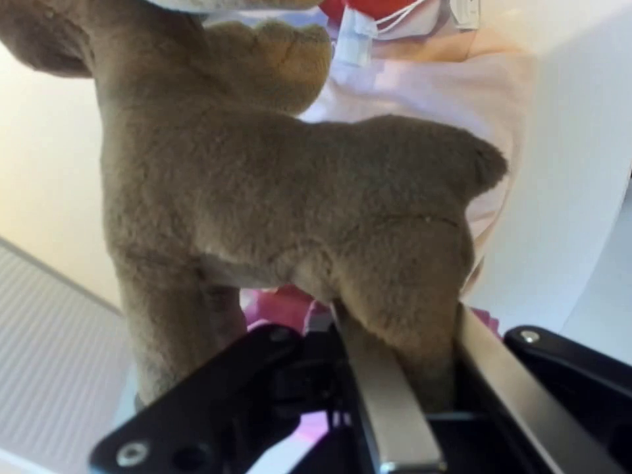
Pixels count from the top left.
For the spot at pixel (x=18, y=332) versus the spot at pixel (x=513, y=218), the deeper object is the spot at pixel (x=513, y=218).
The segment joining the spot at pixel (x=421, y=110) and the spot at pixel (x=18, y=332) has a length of 0.304 m.
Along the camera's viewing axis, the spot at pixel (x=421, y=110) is 0.313 m out.
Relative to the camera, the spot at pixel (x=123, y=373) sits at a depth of 0.360 m.
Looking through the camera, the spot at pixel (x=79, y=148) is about 0.334 m away.
